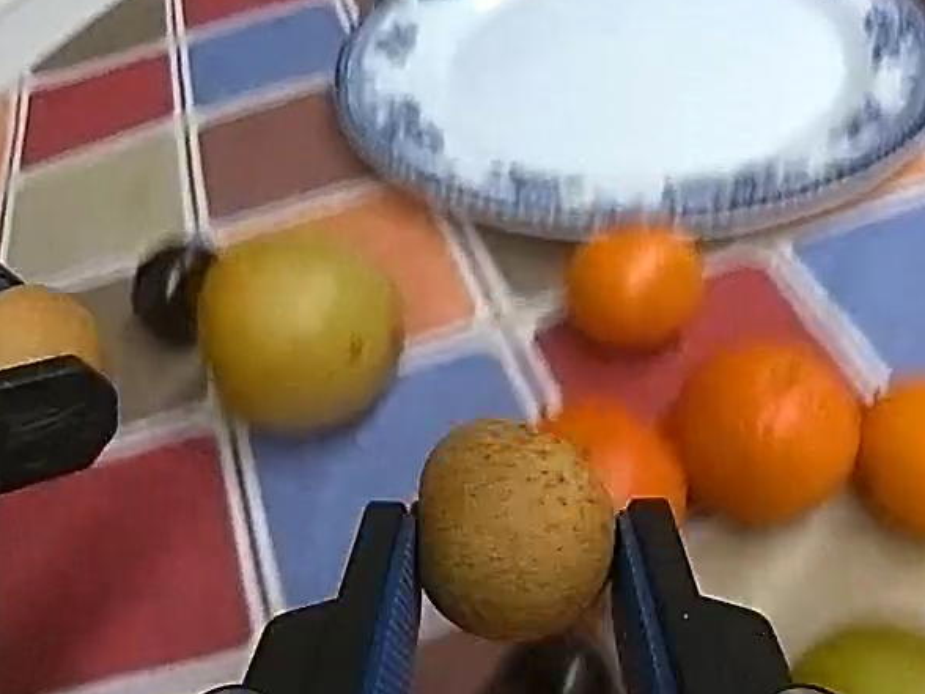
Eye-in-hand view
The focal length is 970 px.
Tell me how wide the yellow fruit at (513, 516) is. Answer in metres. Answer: Approximately 0.023 metres.
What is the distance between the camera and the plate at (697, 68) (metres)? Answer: Approximately 0.330 metres.
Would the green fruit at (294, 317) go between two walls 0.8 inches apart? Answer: Nope.
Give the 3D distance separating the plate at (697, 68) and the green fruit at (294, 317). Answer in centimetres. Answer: Approximately 18.4 centimetres.
